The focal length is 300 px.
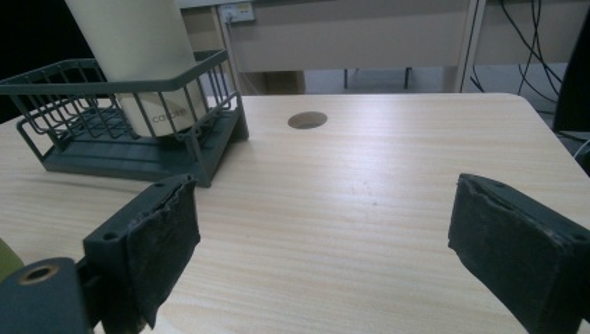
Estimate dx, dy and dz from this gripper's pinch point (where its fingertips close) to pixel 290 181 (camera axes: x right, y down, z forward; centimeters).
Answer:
(-1.3, 0.7, 17.1)

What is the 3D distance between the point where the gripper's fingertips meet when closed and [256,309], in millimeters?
108

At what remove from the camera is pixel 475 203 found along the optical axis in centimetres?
8.2

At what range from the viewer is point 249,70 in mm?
1724

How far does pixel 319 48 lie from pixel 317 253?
4.853 feet

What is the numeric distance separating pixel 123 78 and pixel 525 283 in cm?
29.0

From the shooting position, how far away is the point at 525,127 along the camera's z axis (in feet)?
1.022

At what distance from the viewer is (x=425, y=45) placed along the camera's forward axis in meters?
1.386

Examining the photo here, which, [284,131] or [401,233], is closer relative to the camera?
[401,233]

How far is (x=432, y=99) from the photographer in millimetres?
396

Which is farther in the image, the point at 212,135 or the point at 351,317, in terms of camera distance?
the point at 212,135

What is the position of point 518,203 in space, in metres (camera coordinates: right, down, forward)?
(0.054, 0.009, 0.072)

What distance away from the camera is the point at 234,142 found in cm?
35.9

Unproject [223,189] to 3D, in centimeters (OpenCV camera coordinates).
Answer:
(-6.7, 2.2, 28.4)

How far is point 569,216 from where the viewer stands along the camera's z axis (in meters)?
0.209

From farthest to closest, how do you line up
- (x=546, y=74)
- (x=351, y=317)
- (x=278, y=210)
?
(x=546, y=74) > (x=278, y=210) > (x=351, y=317)

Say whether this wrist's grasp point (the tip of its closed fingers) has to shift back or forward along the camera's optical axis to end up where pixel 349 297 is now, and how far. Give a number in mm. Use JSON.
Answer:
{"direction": "forward", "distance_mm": 67}

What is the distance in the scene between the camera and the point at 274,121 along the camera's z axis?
0.396 meters

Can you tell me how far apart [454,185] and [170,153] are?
26.9 centimetres

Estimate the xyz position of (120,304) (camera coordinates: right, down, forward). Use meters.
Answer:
(-0.035, 0.028, 0.060)

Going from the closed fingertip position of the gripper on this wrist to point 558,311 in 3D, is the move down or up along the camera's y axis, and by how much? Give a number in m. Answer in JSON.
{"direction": "down", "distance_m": 0.024}

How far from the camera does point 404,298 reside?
17.4cm

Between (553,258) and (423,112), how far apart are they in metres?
0.336

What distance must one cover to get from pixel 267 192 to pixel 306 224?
2.17 inches

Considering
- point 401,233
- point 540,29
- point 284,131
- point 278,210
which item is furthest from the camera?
point 540,29

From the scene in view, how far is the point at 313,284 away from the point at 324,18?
146.7 cm

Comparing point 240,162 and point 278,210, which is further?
point 240,162
